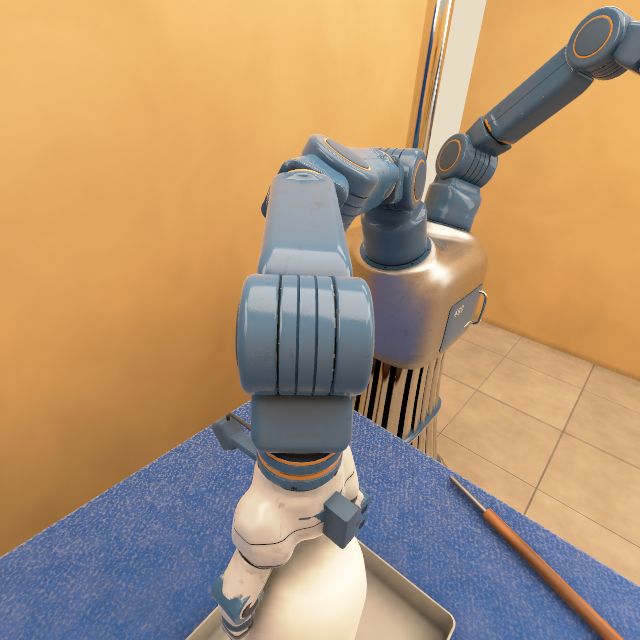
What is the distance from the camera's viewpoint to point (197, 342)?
1.339 m

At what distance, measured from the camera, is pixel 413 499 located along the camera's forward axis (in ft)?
2.318

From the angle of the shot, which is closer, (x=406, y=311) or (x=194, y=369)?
(x=406, y=311)

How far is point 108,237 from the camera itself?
0.992 metres

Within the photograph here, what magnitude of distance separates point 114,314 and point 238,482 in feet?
2.054

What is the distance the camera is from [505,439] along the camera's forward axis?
181.3 centimetres

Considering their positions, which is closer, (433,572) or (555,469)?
(433,572)

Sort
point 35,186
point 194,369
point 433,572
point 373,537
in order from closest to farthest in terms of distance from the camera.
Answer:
point 433,572 → point 373,537 → point 35,186 → point 194,369

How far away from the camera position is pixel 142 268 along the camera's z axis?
1.091m

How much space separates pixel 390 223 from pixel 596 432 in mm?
1750

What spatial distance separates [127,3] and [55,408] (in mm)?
969

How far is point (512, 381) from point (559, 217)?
0.947 metres

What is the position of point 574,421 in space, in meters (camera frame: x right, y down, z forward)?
(1.234, 0.492, 1.938)

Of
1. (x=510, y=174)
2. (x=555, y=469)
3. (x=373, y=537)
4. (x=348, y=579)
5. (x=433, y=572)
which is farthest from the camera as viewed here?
(x=510, y=174)

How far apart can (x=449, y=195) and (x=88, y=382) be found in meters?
1.068

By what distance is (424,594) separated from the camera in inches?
20.82

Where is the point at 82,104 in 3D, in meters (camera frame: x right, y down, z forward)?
(-0.504, -0.458, 0.849)

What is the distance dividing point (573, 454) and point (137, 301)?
6.107 ft

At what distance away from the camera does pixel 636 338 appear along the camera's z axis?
218.1 centimetres

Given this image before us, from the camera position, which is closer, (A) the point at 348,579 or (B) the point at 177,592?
(A) the point at 348,579

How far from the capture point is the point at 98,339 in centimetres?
107.1

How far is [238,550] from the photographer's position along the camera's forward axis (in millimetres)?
281

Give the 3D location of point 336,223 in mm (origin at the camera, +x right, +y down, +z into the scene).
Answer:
(12, -70, 291)
